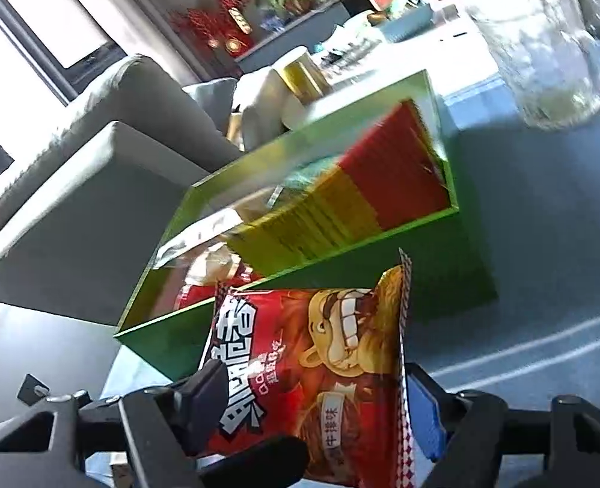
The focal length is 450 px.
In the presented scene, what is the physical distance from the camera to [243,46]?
2335mm

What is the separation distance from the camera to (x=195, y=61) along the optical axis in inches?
91.45

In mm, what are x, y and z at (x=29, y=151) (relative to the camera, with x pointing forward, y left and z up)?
(702, 498, 175)

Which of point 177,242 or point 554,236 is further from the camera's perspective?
point 177,242

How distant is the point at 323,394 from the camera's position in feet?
0.45

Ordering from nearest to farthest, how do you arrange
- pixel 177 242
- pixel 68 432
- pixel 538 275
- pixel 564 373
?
pixel 68 432, pixel 564 373, pixel 538 275, pixel 177 242

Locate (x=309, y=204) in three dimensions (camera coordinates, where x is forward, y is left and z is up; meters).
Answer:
(0.253, -0.005, 0.023)

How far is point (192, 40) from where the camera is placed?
230.8 centimetres

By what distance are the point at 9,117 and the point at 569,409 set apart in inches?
77.20

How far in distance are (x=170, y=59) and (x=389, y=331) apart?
8.004 feet

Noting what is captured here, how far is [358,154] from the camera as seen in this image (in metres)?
0.26

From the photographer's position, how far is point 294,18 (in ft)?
7.38

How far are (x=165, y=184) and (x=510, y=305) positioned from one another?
543mm

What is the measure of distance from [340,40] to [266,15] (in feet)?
4.69

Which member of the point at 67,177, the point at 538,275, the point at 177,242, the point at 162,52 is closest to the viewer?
the point at 538,275

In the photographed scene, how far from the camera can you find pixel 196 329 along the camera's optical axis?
301 millimetres

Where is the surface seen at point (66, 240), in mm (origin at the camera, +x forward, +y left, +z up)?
(692, 400, 10)

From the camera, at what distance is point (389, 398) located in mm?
127

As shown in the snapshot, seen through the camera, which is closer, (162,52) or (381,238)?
(381,238)

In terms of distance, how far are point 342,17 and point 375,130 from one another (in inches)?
87.78

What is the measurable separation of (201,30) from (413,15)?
1704mm

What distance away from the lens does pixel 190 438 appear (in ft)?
0.32

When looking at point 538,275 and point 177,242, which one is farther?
point 177,242
